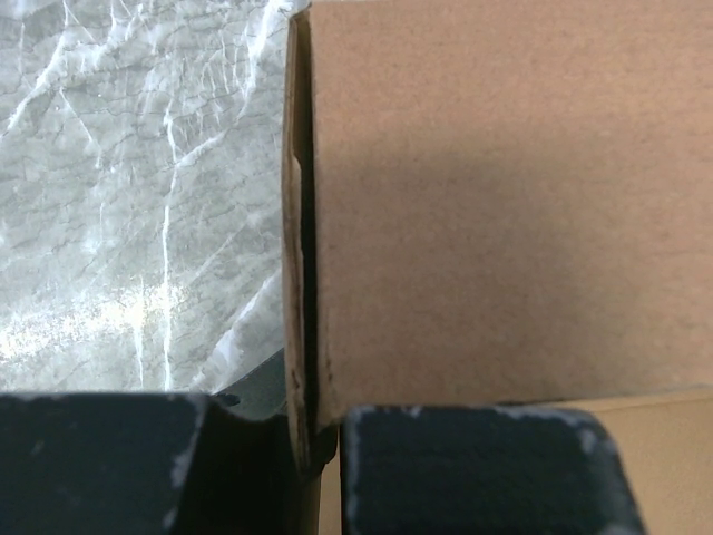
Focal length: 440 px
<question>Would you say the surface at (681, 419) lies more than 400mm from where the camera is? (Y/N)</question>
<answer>N</answer>
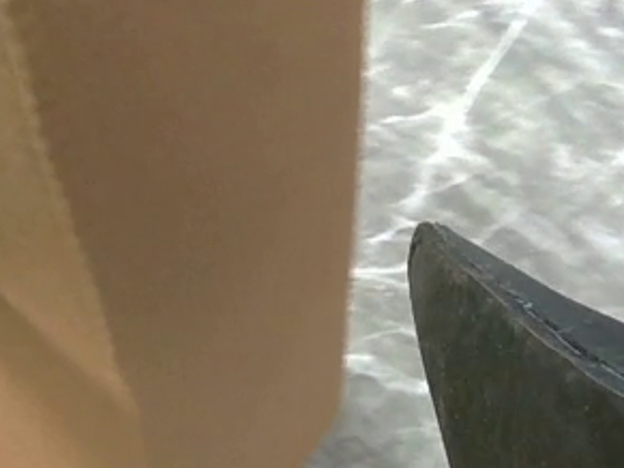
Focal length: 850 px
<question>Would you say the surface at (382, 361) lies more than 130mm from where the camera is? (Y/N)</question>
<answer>Y</answer>
